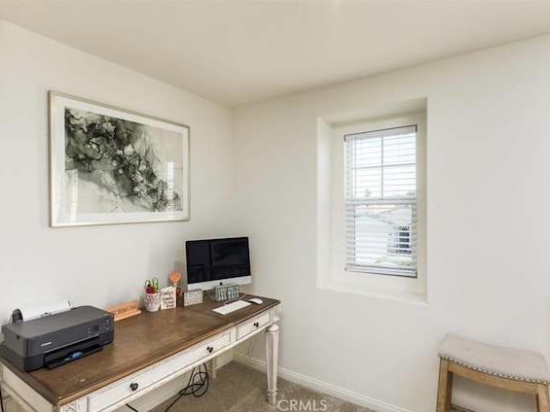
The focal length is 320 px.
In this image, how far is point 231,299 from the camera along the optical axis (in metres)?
2.41

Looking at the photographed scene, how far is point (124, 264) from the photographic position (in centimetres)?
209

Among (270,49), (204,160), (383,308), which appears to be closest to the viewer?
(270,49)

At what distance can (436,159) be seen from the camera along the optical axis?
2082 mm

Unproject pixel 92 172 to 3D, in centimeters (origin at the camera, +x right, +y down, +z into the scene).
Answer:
(-111, -21, 190)

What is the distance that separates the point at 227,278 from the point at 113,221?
93cm

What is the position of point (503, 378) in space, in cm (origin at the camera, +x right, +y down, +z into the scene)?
(109, 83, 158)

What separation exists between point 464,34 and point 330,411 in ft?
8.11

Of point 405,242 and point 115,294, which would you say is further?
point 405,242

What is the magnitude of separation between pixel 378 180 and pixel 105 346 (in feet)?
6.93

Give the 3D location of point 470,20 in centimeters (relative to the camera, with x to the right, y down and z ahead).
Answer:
(97, -93, 164)

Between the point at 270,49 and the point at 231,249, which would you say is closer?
the point at 270,49

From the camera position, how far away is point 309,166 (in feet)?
8.43

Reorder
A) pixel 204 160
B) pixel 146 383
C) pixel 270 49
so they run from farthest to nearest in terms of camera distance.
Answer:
pixel 204 160 > pixel 270 49 > pixel 146 383

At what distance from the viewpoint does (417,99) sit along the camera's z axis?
216cm

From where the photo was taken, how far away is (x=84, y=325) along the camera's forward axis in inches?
57.2

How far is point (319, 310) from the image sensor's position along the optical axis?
8.23 ft

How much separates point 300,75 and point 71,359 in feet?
7.02

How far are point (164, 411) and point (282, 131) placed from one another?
89.9 inches

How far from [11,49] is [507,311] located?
3.04 metres

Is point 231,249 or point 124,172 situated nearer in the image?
point 124,172

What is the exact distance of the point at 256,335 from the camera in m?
2.81

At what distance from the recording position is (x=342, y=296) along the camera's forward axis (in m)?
2.40
